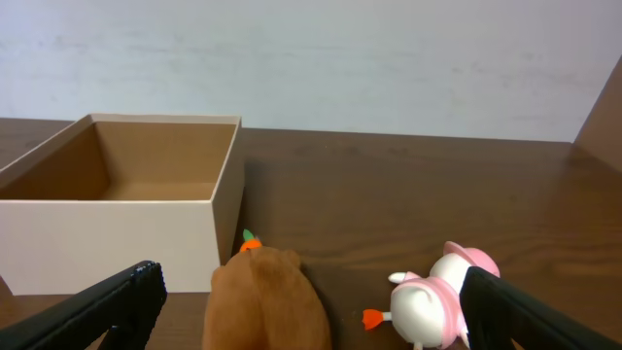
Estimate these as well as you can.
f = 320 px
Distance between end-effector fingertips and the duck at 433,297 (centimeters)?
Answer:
18.2 cm.
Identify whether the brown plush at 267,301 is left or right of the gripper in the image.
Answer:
Left.
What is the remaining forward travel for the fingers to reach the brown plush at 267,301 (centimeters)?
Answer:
7.2 cm.
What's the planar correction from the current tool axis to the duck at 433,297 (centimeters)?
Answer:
Right: 9.5 cm, down: 11.4 cm.
